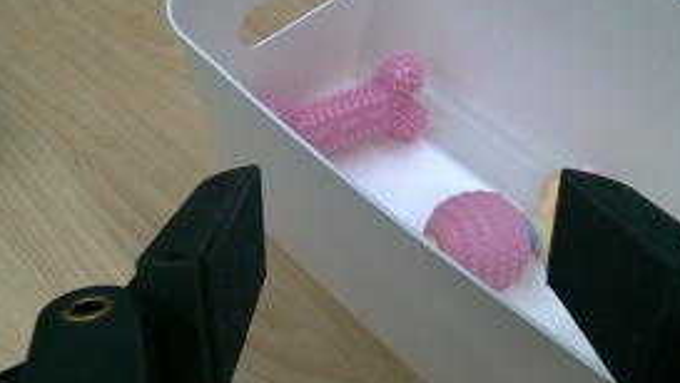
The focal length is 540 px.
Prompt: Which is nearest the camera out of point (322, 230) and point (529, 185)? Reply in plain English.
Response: Comparing how far point (322, 230) and point (529, 185) are from the camera, the nearer is point (322, 230).

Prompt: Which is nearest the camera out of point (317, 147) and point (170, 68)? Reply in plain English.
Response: Comparing how far point (317, 147) and point (170, 68) are from the camera, the nearer is point (317, 147).

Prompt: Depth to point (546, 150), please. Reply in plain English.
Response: From where the picture was taken, point (546, 150) is about 34.6 cm away.

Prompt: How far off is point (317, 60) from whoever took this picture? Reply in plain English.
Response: The z-distance from the camera to point (317, 60) is 34.6 cm.

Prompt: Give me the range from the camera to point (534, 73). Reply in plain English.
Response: The camera is separated from point (534, 73) by 32.3 cm.

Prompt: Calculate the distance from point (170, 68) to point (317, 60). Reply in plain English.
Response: The real-world distance between point (170, 68) and point (317, 60) is approximately 13.2 cm.

